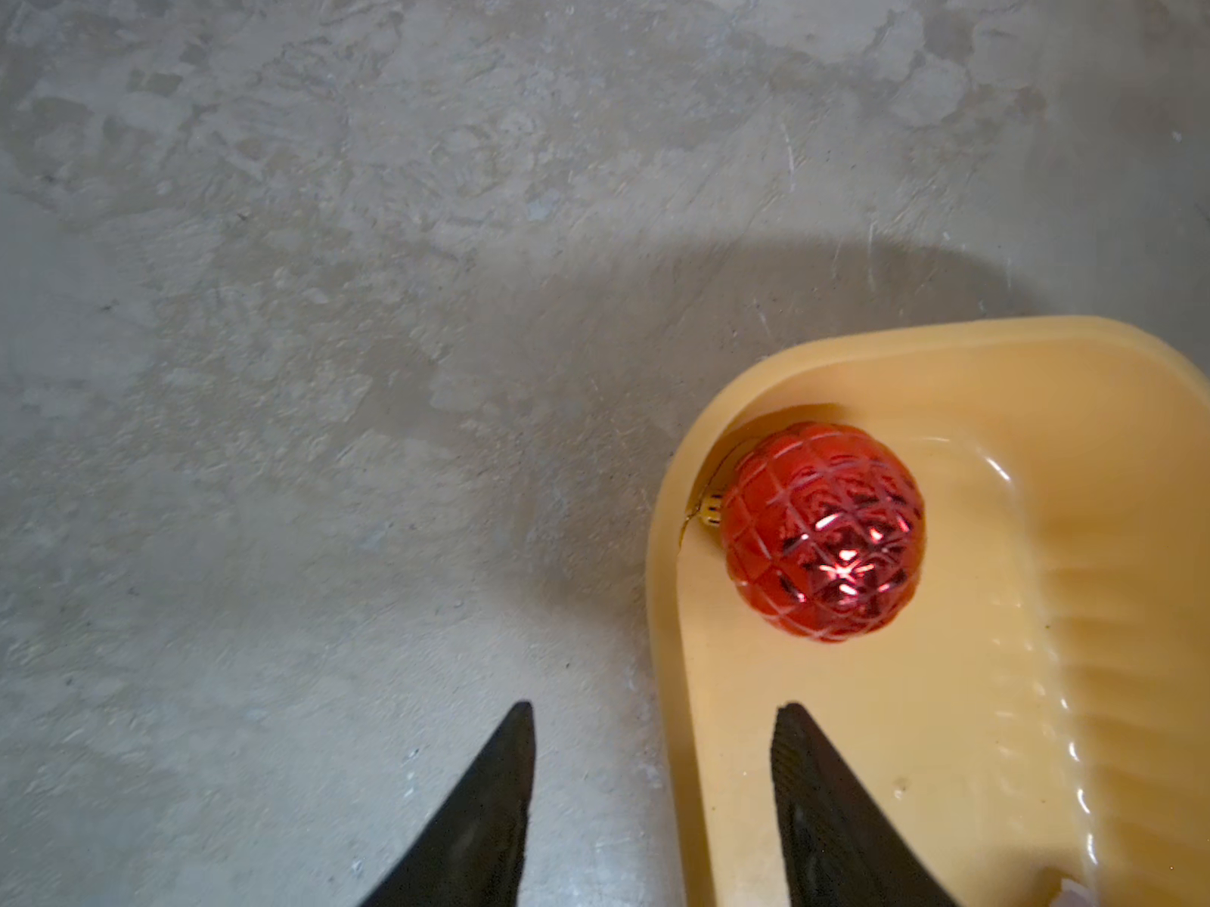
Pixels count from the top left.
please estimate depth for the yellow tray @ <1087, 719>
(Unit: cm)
17.7 cm
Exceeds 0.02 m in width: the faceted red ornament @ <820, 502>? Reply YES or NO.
YES
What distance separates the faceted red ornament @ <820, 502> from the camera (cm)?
12.4 cm
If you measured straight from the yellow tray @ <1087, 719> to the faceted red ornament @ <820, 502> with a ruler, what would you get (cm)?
14.4 cm
